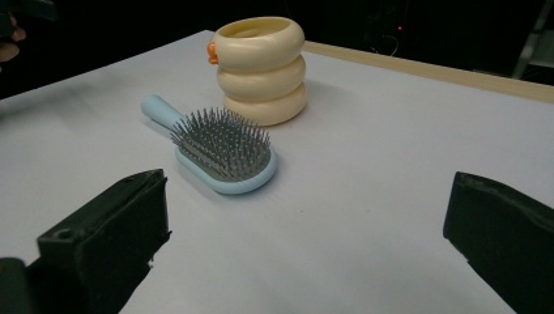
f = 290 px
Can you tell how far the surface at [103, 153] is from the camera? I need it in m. about 0.326 metres
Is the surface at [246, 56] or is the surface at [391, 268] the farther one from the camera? the surface at [246, 56]
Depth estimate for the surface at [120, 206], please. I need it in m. about 0.067 metres
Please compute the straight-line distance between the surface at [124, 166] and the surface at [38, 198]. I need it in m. about 0.083 metres
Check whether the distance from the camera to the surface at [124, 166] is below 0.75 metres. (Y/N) Y
